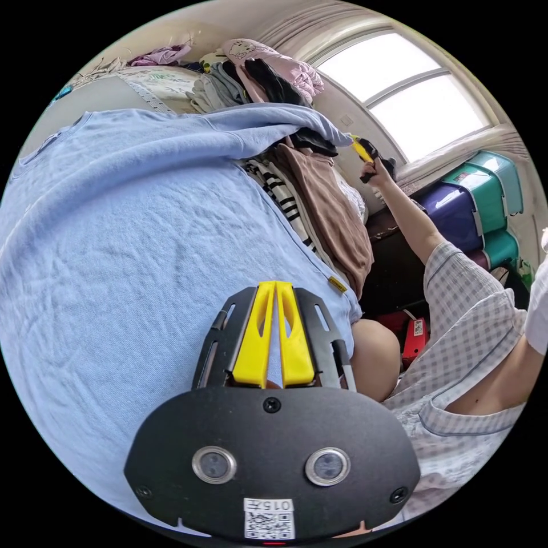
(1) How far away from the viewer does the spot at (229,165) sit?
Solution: 0.204 meters.
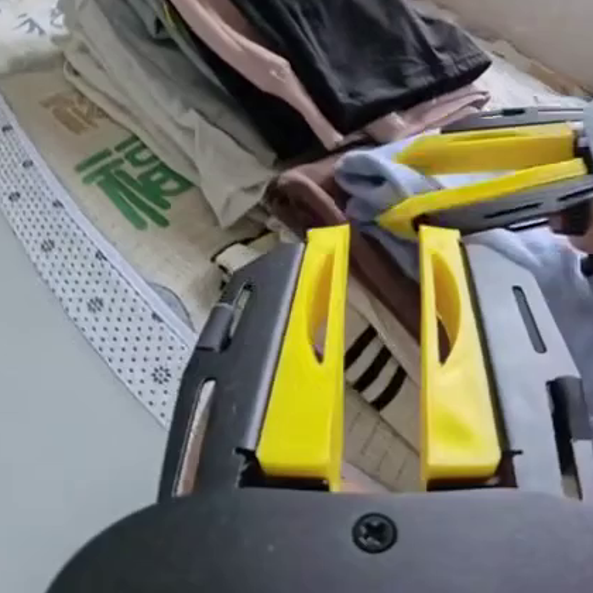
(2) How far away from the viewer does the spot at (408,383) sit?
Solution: 0.235 meters.
